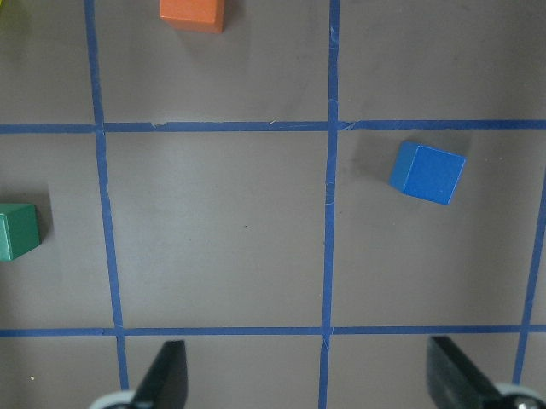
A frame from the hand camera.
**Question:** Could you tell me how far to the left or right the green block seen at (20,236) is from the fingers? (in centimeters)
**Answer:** Roughly 27.6 cm left.

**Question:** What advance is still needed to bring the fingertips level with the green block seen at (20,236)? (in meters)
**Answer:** It's 0.249 m.

